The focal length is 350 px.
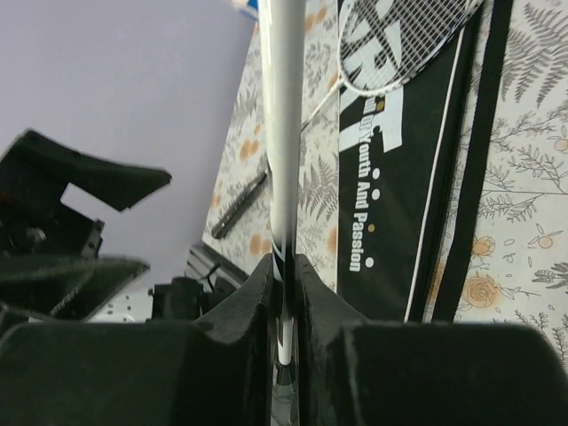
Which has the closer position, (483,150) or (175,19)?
(483,150)

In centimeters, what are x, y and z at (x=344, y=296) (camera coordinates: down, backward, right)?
(9.2, -40.0, 6.6)

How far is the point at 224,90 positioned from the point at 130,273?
28.14 inches

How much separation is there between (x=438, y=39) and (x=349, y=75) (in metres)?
0.136

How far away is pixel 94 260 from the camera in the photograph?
23.1 centimetres

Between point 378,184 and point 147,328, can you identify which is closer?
point 147,328

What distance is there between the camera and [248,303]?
89 mm

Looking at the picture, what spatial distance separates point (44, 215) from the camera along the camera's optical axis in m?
0.277

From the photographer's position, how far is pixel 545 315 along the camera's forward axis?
0.839ft

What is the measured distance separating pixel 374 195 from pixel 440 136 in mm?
94

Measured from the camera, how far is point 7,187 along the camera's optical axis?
26.0cm

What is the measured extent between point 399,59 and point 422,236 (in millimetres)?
214

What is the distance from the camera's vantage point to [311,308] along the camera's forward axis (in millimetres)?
86

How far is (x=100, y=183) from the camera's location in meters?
0.296

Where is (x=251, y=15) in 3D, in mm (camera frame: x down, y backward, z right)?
(-375, -643, -67)

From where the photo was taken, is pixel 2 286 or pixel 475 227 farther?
pixel 475 227

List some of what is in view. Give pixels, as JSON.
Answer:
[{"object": "racket", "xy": [282, 133]}]

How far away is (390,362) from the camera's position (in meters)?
0.031
